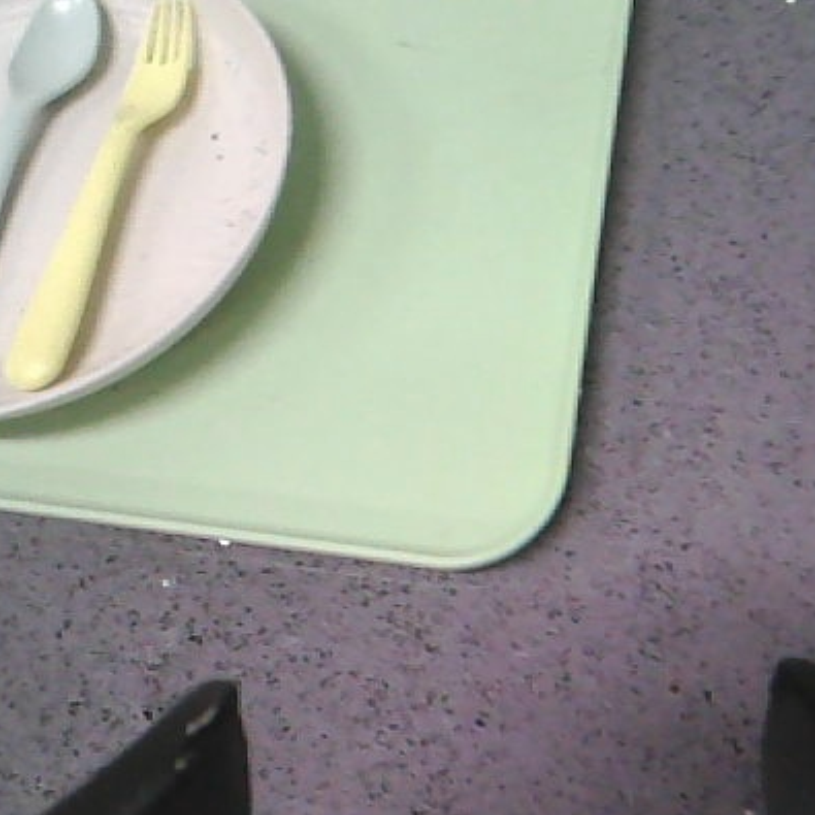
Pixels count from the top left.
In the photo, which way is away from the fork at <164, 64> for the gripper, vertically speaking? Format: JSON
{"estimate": "down"}
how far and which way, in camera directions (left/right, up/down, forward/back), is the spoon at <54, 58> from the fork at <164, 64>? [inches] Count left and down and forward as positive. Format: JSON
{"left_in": 1.5, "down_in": 0.0, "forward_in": -0.1}
